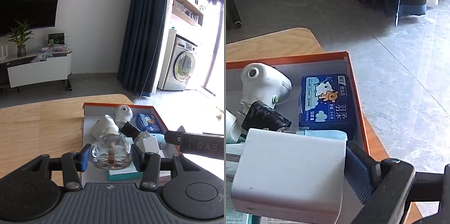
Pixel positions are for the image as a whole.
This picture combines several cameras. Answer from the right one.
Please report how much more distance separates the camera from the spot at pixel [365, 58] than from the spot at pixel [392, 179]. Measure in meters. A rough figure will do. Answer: 1.00
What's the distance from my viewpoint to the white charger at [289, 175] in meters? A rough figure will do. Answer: 0.11
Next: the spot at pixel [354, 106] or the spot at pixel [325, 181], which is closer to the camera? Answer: spot at pixel [325, 181]
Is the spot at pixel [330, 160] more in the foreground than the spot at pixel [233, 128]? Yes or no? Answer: Yes
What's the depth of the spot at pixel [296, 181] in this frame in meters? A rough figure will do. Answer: 0.11
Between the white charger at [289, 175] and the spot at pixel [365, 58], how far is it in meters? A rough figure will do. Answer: 1.01
